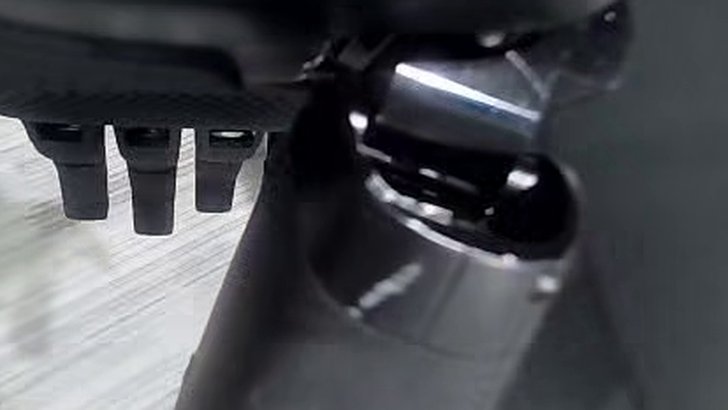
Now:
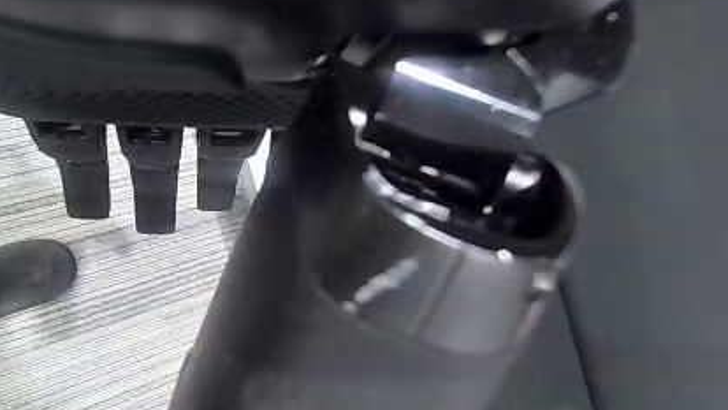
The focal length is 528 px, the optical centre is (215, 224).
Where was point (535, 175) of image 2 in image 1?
on the gripper
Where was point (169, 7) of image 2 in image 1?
on the gripper
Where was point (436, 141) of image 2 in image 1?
on the gripper
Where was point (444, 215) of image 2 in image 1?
on the gripper
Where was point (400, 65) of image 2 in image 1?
moved
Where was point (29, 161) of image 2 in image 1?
hidden
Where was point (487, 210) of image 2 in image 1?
on the gripper
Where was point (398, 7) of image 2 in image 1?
on the gripper
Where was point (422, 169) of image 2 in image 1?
on the gripper
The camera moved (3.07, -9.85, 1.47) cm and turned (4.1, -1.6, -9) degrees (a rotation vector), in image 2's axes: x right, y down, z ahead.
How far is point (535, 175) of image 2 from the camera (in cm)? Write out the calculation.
In image 1: it moves with the camera, so can't triangulate
Estimated depth ≈ 6.5 cm
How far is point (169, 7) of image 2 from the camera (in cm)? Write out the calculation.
In image 1: it moves with the camera, so can't triangulate
Estimated depth ≈ 5.7 cm
